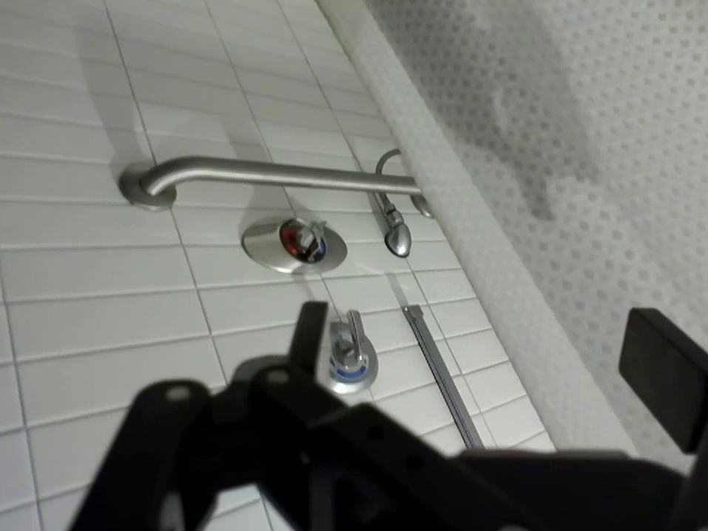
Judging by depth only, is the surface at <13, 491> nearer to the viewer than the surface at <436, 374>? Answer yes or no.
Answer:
Yes
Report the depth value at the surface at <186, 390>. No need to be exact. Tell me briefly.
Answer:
Roughly 4 inches.
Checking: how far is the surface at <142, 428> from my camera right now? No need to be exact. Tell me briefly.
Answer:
Estimated at 4 inches.
